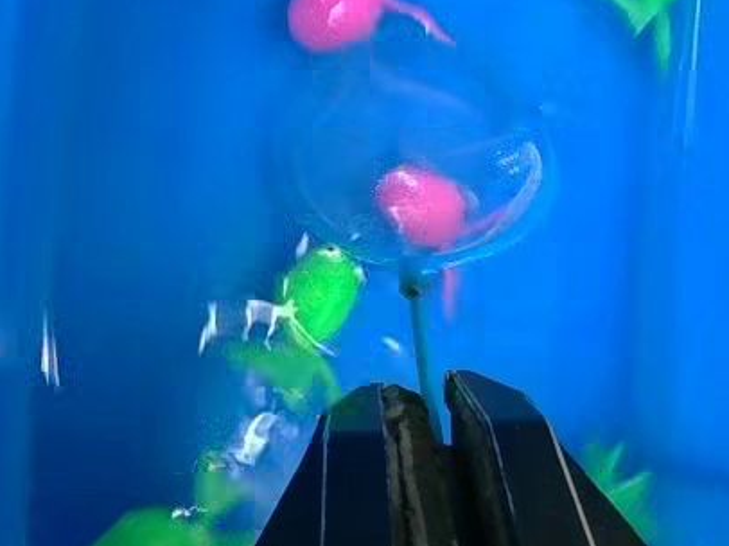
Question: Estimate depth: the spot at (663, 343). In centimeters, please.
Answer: 20.6 centimeters.

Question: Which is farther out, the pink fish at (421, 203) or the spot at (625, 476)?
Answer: The spot at (625, 476).

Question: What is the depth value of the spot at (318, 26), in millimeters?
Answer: 162 millimeters.

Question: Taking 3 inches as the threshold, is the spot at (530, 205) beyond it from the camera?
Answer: Yes.

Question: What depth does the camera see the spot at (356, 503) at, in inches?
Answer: 2.5 inches.

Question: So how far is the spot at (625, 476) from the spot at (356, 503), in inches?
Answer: 6.4 inches.

